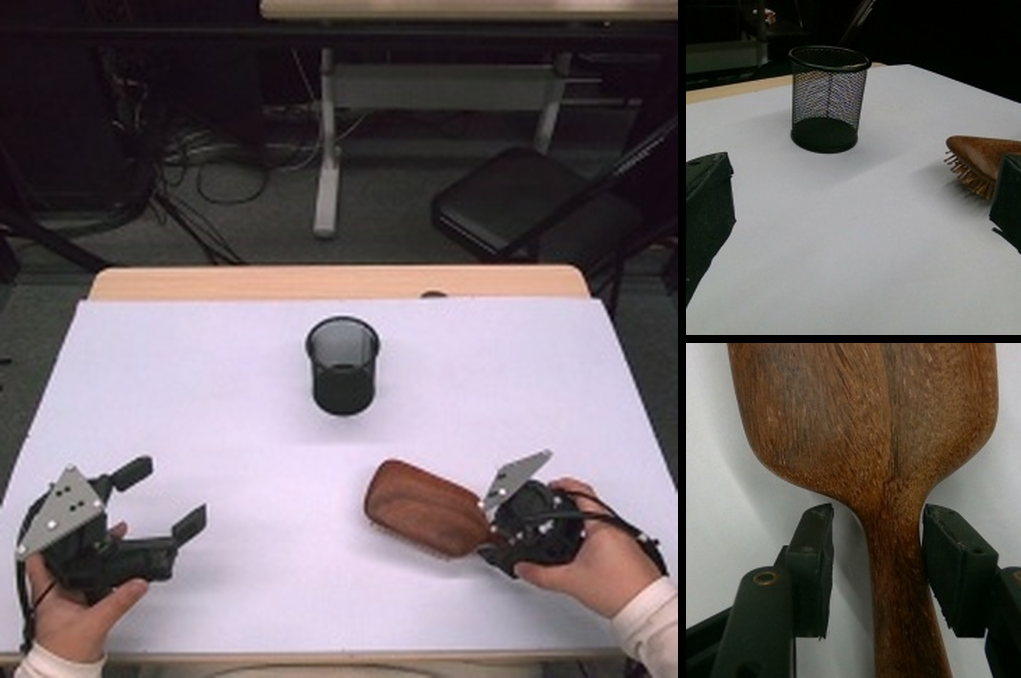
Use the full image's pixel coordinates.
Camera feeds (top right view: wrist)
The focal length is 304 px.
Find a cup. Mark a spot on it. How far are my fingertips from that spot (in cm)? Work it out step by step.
Where the fingertips would meet: at (869, 187), depth ≈ 11.4 cm
Cup: at (827, 98), depth ≈ 31.3 cm
Forward = object depth − fingertip depth = 31.3 − 11.4 = 19.9 cm
Right of the fingertips ≈ -2.6 cm
Down from the fingertips ≈ -7.9 cm
Distance = √(forward² + right² + down²) = √(19.9² + (-2.6)² + (-7.9)²) = 21.6 cm
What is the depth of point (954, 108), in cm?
51.6
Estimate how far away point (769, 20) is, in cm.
203.2
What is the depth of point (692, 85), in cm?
195.7
